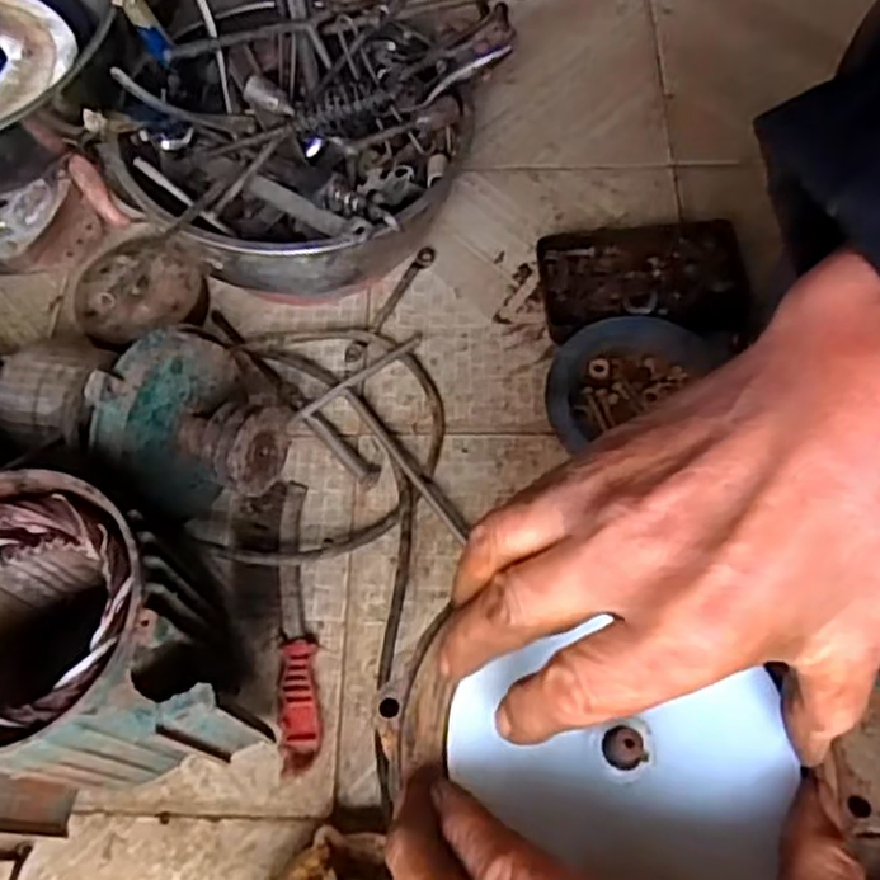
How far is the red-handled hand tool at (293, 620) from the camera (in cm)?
68.6
